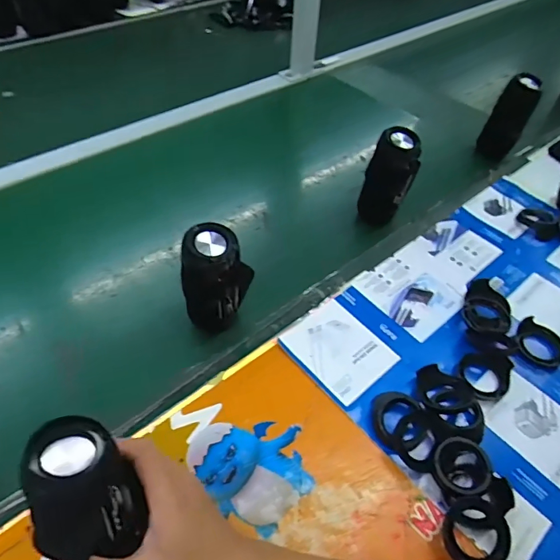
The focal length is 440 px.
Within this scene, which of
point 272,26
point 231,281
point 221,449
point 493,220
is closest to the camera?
point 221,449

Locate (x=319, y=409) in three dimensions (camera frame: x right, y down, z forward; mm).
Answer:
(45, 147, 505)

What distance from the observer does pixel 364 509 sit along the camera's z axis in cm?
44.2

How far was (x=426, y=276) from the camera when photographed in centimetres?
65.6

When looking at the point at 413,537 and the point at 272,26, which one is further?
the point at 272,26

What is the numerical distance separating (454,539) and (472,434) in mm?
112

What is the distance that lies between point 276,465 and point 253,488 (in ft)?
0.109

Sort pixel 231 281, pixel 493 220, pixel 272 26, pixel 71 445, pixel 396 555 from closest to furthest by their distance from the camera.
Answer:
1. pixel 71 445
2. pixel 396 555
3. pixel 231 281
4. pixel 493 220
5. pixel 272 26

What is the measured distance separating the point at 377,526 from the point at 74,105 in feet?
4.621

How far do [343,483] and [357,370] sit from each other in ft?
0.433

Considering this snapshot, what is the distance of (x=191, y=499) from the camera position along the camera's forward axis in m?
0.368

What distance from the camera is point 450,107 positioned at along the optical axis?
1107 mm

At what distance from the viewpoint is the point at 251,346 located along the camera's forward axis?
1.819ft

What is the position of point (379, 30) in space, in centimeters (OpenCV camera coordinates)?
(39.5, -98.5, 175.4)

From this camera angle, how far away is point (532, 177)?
85.9cm

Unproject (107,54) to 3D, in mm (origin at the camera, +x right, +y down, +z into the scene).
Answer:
(-515, -676, 1329)

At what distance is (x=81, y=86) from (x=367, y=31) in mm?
1138

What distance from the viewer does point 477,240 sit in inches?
27.73

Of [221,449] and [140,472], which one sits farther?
[221,449]

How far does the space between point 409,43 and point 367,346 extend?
3.211ft

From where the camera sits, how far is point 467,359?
22.32 inches

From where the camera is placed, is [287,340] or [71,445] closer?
[71,445]

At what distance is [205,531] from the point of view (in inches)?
14.13
